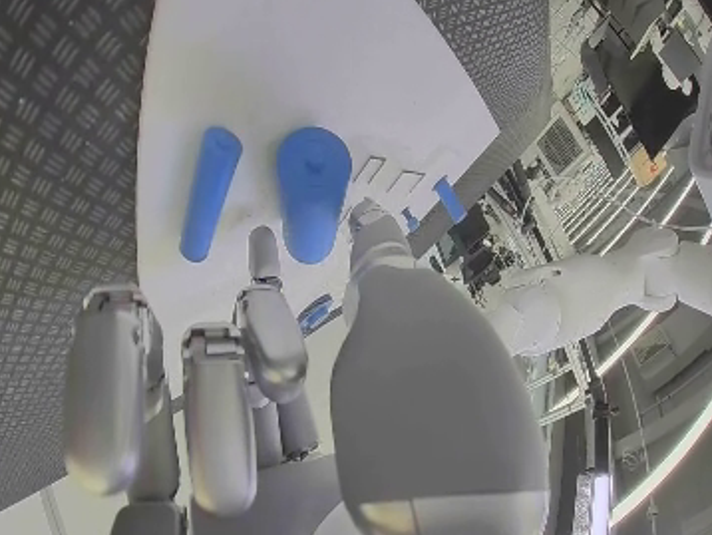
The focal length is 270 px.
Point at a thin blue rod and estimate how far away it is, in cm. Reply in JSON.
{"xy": [211, 193], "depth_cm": 9.0}
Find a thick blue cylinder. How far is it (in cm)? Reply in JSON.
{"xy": [311, 193], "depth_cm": 11.0}
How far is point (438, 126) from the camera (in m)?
0.186
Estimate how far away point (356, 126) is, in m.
0.134
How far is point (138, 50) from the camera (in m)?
0.053
